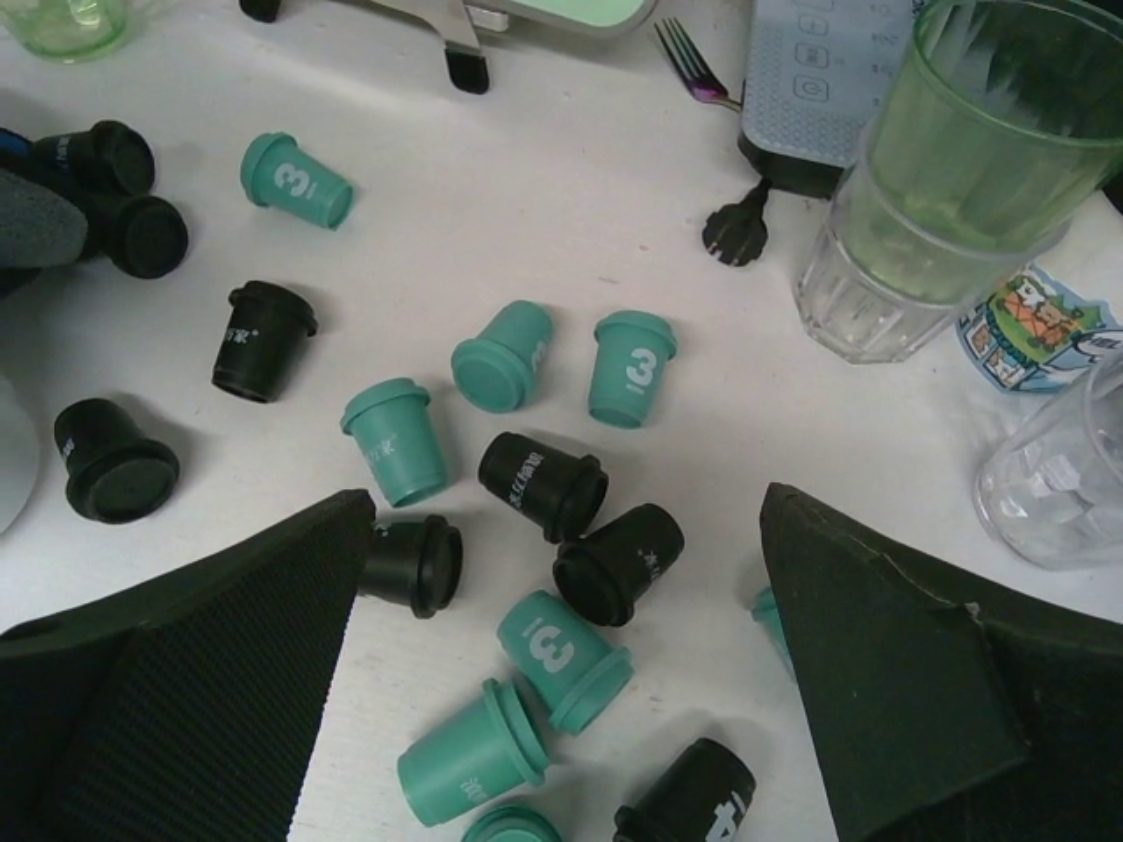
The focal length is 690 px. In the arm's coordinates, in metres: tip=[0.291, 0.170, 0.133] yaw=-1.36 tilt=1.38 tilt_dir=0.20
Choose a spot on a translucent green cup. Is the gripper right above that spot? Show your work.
Translucent green cup: at (64, 30)
Where the gripper would land: (533, 616)
Error right in the picture: about -0.249 m
Error up in the picture: about 0.294 m
Picture right, in the arm's axes = (cos(yaw), sin(yaw)) = (cos(-1.36), sin(-1.36)) = (0.209, -0.978)
Picture up, in the arm's axes = (-sin(yaw), cos(yaw)) = (0.978, 0.209)
Move = error right * picture right + error up * picture up = -0.249 * (0.209, -0.978) + 0.294 * (0.978, 0.209) = (0.235, 0.305) m
Goal = tip + move = (0.291, 0.170) + (0.235, 0.305) = (0.526, 0.475) m
Length of the move = sqrt(0.235^2 + 0.305^2) = 0.385 m
Lined up (within 0.02 m)? 0.385 >= 0.02, so no
